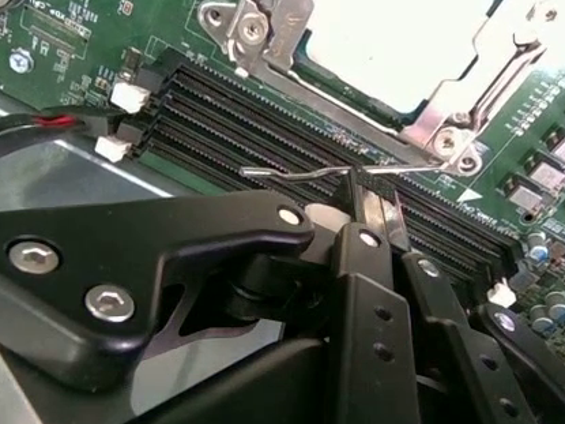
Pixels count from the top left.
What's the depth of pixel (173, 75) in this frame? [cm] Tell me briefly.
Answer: The camera is separated from pixel (173, 75) by 17.1 centimetres.
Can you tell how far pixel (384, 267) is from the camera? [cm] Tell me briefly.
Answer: Along the camera's viewing axis, pixel (384, 267) is 11.3 centimetres out.
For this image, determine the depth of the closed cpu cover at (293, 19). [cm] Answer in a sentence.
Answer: The distance between the camera and the closed cpu cover at (293, 19) comes out to 15.6 centimetres.
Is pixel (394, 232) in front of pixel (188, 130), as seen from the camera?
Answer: yep
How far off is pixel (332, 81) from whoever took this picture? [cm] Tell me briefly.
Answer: The z-distance from the camera to pixel (332, 81) is 16.7 centimetres.
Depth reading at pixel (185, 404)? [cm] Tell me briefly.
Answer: Along the camera's viewing axis, pixel (185, 404) is 6.8 centimetres out.
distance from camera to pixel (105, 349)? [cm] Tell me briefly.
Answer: Along the camera's viewing axis, pixel (105, 349) is 6.8 centimetres out.
